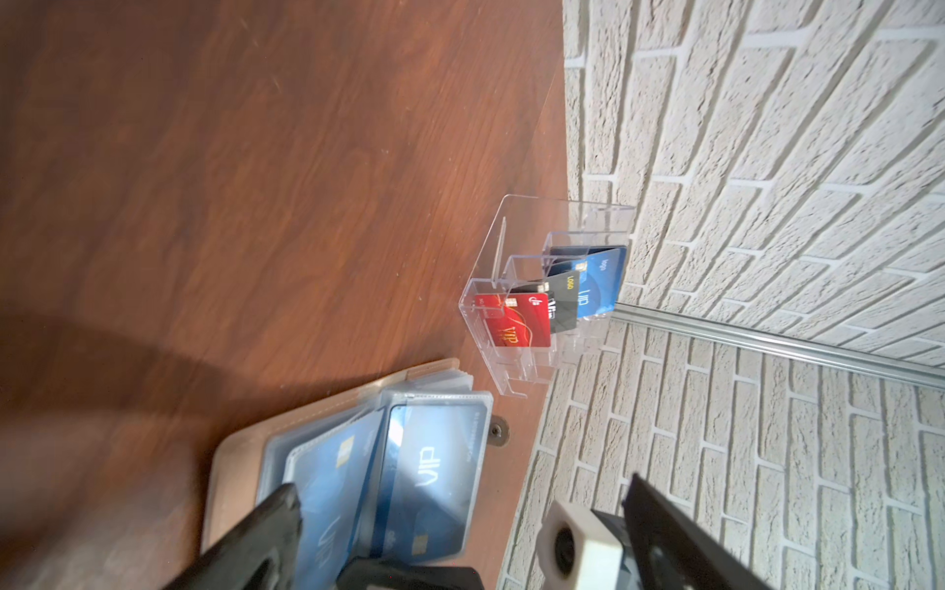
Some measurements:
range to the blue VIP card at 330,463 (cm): 12.3
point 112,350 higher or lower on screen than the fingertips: higher
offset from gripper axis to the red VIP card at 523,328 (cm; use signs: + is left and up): (-4.9, -5.4)
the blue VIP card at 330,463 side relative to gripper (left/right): left
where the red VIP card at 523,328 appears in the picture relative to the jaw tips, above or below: above
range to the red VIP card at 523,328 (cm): 27.5
